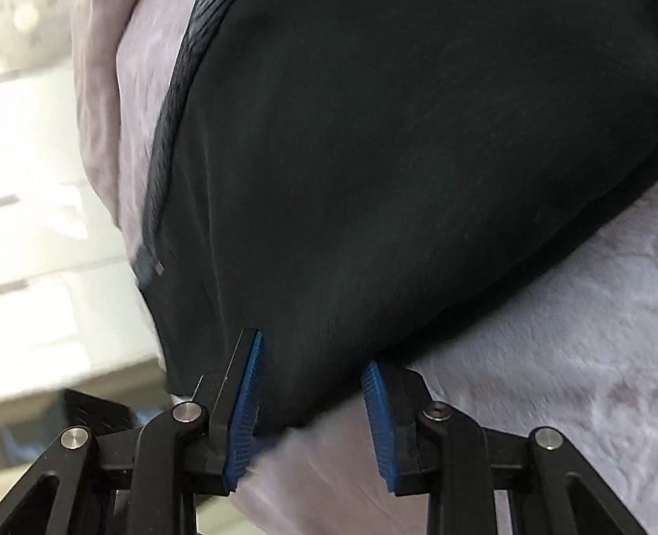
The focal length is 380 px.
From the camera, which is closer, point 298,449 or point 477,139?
point 477,139

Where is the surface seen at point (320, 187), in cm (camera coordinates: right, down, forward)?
(-0.3, -2.6, 12.3)

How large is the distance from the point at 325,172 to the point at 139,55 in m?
0.301

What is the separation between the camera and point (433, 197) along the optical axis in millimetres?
87

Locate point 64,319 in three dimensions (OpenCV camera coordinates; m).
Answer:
(-0.955, 0.204, 1.135)

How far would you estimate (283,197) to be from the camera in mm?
139

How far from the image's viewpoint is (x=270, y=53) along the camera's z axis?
0.126 metres

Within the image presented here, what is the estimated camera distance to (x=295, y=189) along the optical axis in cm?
13.3

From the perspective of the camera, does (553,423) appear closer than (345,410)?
Yes

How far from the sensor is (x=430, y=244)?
0.088 meters

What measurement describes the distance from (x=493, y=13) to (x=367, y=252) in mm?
72

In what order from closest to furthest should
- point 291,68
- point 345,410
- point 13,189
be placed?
point 291,68
point 345,410
point 13,189

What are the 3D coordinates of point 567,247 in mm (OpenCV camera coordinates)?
(52, -3, 71)

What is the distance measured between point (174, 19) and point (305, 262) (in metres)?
0.218

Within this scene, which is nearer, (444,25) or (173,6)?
(444,25)

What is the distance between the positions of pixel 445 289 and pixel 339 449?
11.5 centimetres

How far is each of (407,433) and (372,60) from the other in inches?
3.79

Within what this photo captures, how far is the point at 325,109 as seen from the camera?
0.113m

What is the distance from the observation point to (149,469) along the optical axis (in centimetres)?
5.9

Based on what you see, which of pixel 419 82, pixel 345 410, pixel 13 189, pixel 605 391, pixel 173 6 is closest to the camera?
pixel 605 391

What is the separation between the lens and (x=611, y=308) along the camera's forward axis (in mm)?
63

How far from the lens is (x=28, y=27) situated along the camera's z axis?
1.005 m

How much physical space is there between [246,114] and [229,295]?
0.093 m
